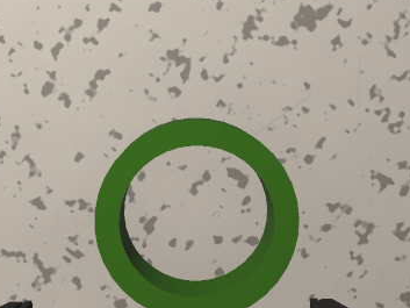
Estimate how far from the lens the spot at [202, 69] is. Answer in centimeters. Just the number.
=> 27.7
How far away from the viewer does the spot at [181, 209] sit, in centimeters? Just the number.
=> 28.6
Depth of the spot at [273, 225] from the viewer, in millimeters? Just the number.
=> 267
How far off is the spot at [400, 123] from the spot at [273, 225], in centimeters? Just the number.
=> 8.7
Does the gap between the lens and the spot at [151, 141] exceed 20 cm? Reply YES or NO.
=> YES.
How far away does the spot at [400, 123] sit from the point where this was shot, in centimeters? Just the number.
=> 28.5
